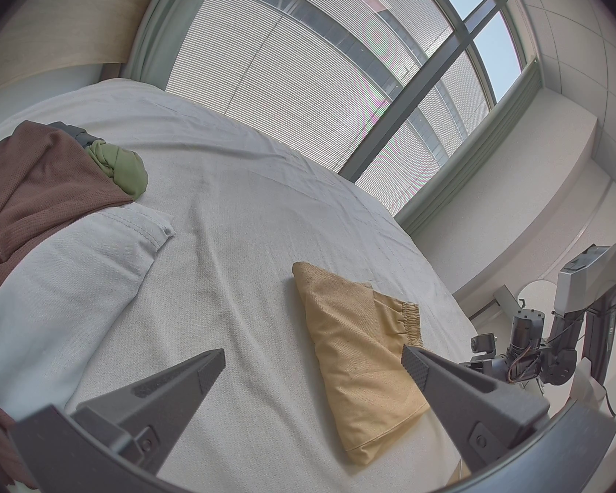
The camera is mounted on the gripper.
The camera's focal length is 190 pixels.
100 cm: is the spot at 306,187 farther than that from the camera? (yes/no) No
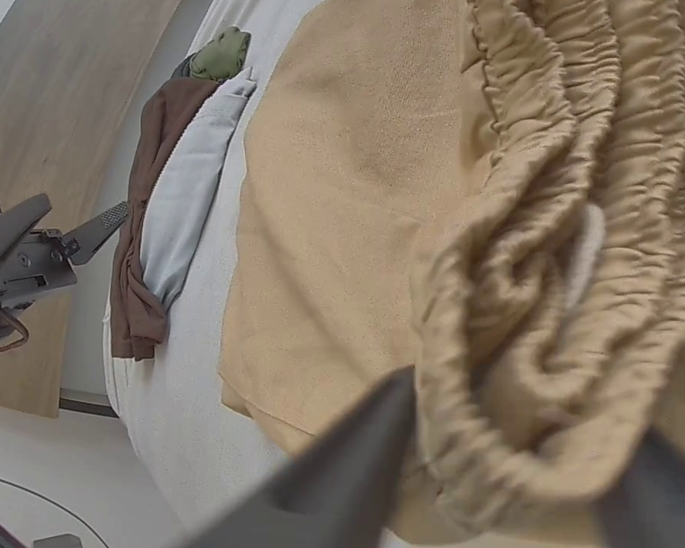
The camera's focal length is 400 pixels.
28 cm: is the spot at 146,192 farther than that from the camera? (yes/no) Yes
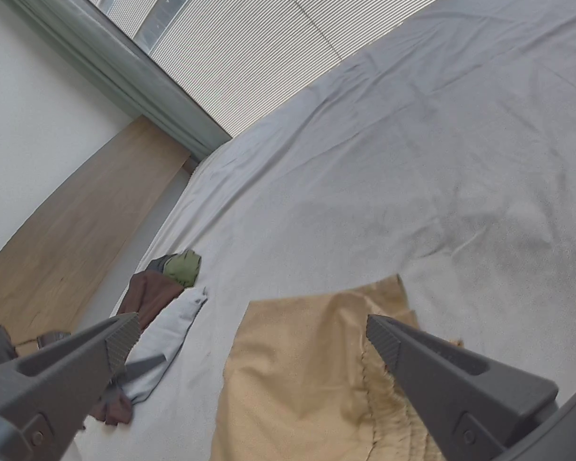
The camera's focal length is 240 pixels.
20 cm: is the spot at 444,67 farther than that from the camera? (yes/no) Yes
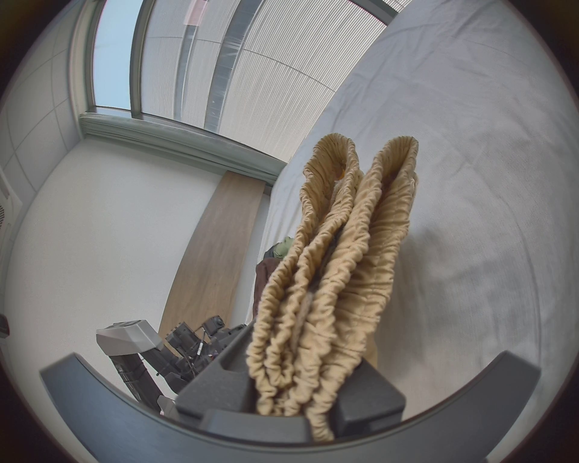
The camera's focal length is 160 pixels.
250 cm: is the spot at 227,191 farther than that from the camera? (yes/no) No
